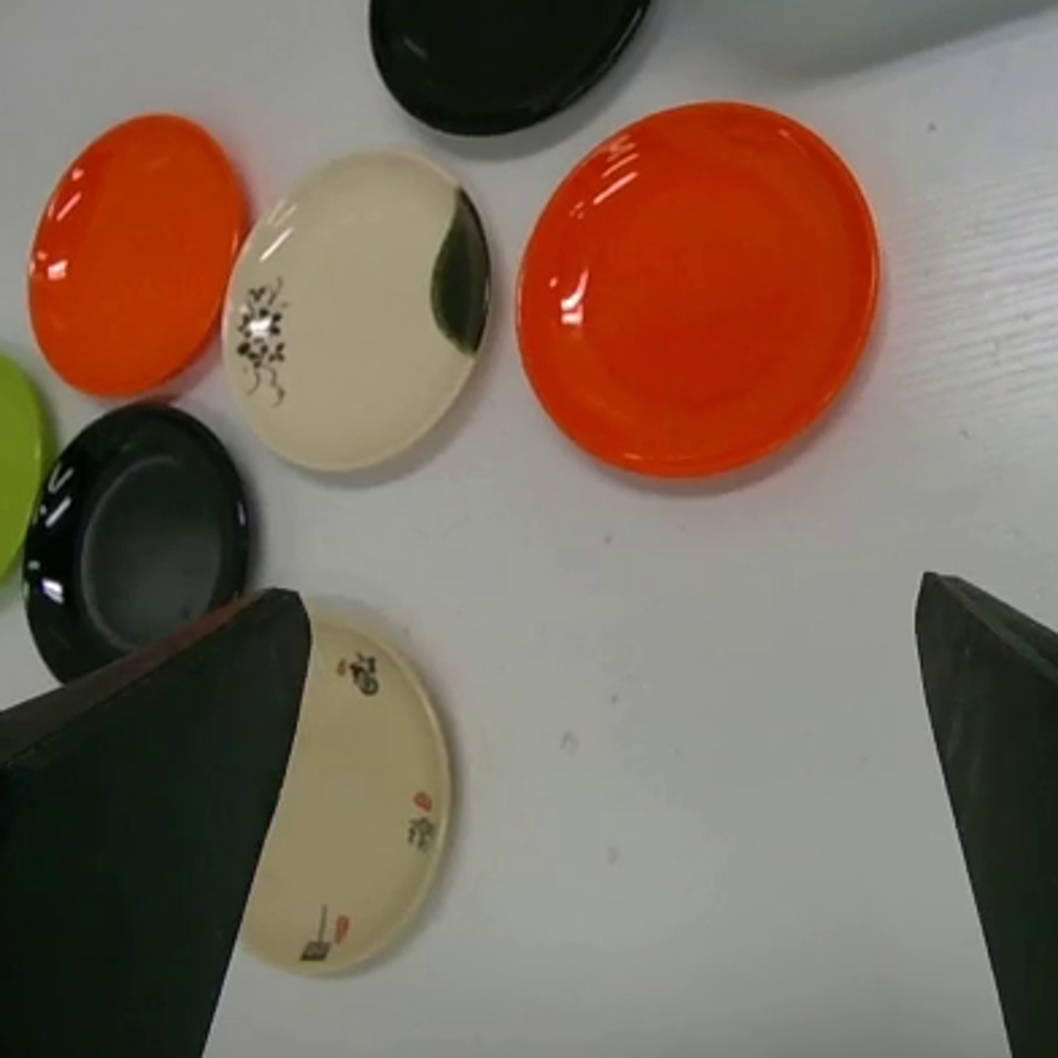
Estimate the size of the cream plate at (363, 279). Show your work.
Real span ≈ 15.2 cm
Edge pixels: (357, 155), (357, 468)
Span in the image = 468 − 155 = 313 px
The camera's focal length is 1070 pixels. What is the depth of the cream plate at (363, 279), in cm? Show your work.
Distance = focal length × real span ÷ span in the image = 1070 × 15.2 ÷ 313 = 52.0 cm
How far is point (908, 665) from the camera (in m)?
0.38
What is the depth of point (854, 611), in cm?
38.8
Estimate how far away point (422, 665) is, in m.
0.46
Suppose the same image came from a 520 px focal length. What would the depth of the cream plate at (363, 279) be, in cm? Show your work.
Distance = focal length × real span ÷ span in the image = 520 × 15.2 ÷ 313 = 25.3 cm
